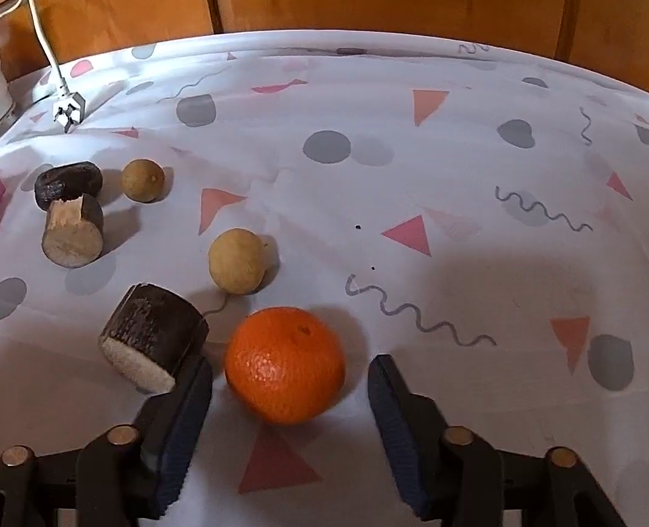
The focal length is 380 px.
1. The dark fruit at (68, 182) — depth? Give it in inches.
It's roughly 6.9 in from the lens.
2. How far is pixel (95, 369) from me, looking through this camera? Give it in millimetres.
Close to 130 mm.
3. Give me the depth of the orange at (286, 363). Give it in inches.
Maybe 4.1 in.
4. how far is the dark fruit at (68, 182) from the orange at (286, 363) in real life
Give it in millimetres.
Just about 169 mm.
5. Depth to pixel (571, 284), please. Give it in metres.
Estimated at 0.160 m.
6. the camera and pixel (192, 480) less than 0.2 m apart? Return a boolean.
true
